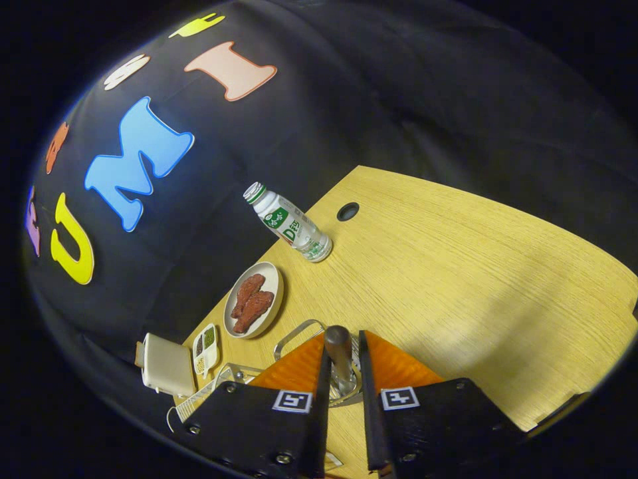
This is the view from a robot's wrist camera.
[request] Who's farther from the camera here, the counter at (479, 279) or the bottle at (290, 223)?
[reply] the bottle
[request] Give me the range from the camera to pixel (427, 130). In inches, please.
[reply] Maybe 20.4 inches.
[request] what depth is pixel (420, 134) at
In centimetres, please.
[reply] The depth is 55.6 centimetres.
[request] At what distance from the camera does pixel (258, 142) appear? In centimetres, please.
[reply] About 51.9 centimetres.
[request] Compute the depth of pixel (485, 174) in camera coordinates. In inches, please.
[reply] Looks like 18.2 inches.
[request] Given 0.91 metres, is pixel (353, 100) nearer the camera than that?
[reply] Yes
